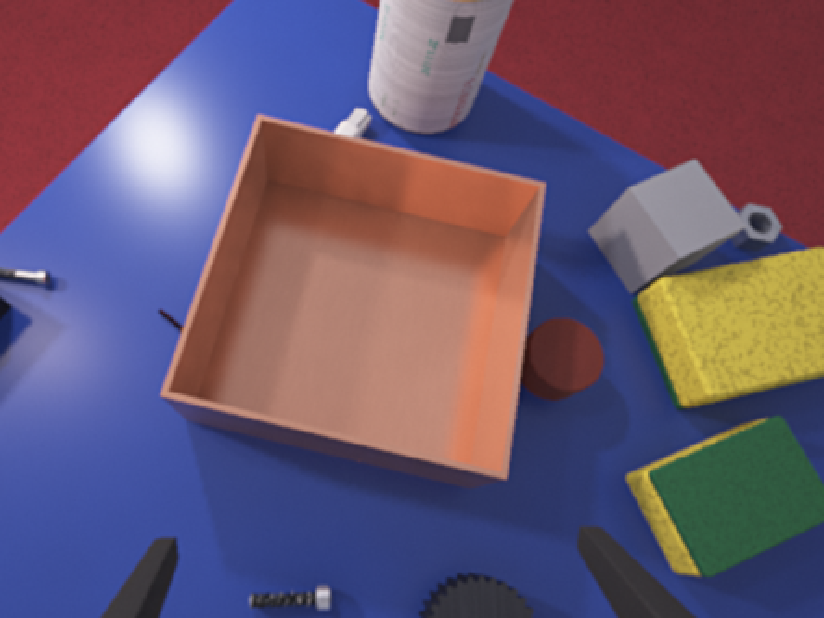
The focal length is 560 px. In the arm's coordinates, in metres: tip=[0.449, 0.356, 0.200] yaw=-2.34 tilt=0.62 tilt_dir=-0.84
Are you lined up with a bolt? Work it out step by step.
Bolt: pixel (292, 600)
Spot straight below the gripper: (334, 535)
Offset right in the image ≈ -0.022 m
Offset up in the image ≈ -0.031 m
Image right, in the arm's axes = (cos(yaw), sin(yaw)) = (cos(-2.34), sin(-2.34)) = (-0.696, -0.718)
Image up, in the arm's axes = (-sin(yaw), cos(yaw)) = (0.718, -0.696)
Move = offset right · image right + offset up · image up = -0.022 · (-0.696, -0.718) + (-0.031) · (0.718, -0.696) = (-0.007, 0.037) m
Goal = tip + move = (0.449, 0.356) + (-0.007, 0.037) = (0.442, 0.393) m
Length of the move = √((-0.007)² + 0.037²) = 0.038 m
Lined up (within 0.02 m)? 0.038 ≥ 0.02, so no
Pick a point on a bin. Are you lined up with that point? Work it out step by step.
Bin: pixel (364, 305)
Spot straight below the gripper: (334, 535)
Offset right in the image ≈ 0.021 m
Offset up in the image ≈ 0.132 m
Image right, in the arm's axes = (cos(yaw), sin(yaw)) = (cos(-2.34), sin(-2.34)) = (-0.696, -0.718)
Image up, in the arm's axes = (-sin(yaw), cos(yaw)) = (0.718, -0.696)
Move = offset right · image right + offset up · image up = 0.021 · (-0.696, -0.718) + 0.132 · (0.718, -0.696) = (0.080, -0.107) m
Goal = tip + move = (0.449, 0.356) + (0.080, -0.107) = (0.529, 0.249) m
Length of the move = √(0.080² + (-0.107)²) = 0.134 m
Lined up (within 0.02 m)? 0.134 ≥ 0.02, so no
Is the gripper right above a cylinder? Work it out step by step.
Cylinder: pixel (561, 359)
Spot straight below the gripper: (334, 535)
Offset right in the image ≈ 0.129 m
Offset up in the image ≈ 0.091 m
Image right, in the arm's axes = (cos(yaw), sin(yaw)) = (cos(-2.34), sin(-2.34)) = (-0.696, -0.718)
Image up, in the arm's axes = (-sin(yaw), cos(yaw)) = (0.718, -0.696)
Move = offset right · image right + offset up · image up = 0.129 · (-0.696, -0.718) + 0.091 · (0.718, -0.696) = (-0.024, -0.156) m
Goal = tip + move = (0.449, 0.356) + (-0.024, -0.156) = (0.425, 0.200) m
Length of the move = √((-0.024)² + (-0.156)²) = 0.158 m
Lined up (within 0.02 m)? 0.158 ≥ 0.02, so no
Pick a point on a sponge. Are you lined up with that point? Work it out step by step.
Sponge: pixel (732, 498)
Spot straight below the gripper: (334, 535)
Offset right in the image ≈ 0.208 m
Offset up in the image ≈ 0.014 m
Image right, in the arm's axes = (cos(yaw), sin(yaw)) = (cos(-2.34), sin(-2.34)) = (-0.696, -0.718)
Image up, in the arm's axes = (-sin(yaw), cos(yaw)) = (0.718, -0.696)
Move = offset right · image right + offset up · image up = 0.208 · (-0.696, -0.718) + 0.014 · (0.718, -0.696) = (-0.135, -0.159) m
Goal = tip + move = (0.449, 0.356) + (-0.135, -0.159) = (0.314, 0.197) m
Length of the move = √((-0.135)² + (-0.159)²) = 0.209 m
Lined up (within 0.02 m)? 0.209 ≥ 0.02, so no
